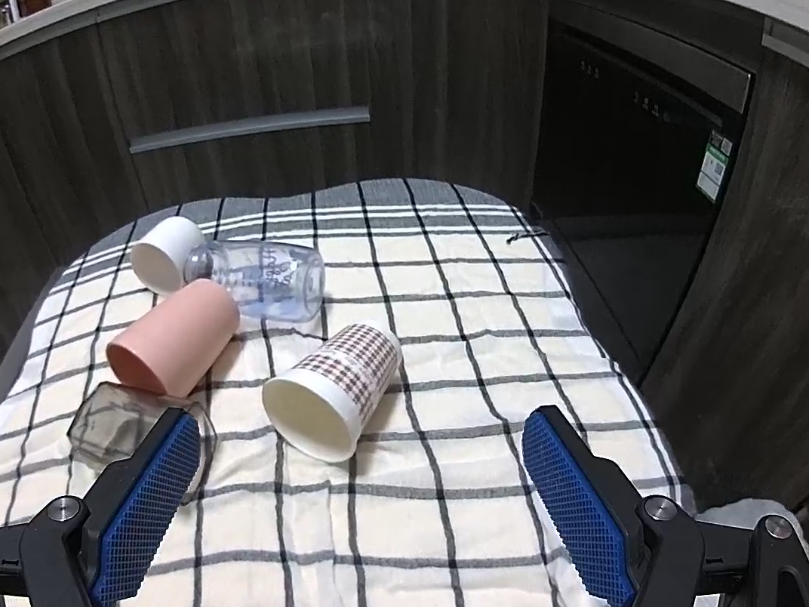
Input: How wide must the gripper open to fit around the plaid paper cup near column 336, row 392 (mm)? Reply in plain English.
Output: That'd be about 61 mm.
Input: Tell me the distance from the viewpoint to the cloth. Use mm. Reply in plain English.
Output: The cloth sits about 250 mm away.
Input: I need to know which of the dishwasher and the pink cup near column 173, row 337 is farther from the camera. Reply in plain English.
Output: The dishwasher is farther.
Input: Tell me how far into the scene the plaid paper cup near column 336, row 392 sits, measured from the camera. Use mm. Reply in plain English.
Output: I'd estimate 282 mm.
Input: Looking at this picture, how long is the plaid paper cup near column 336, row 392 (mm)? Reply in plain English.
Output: Somewhere around 103 mm.
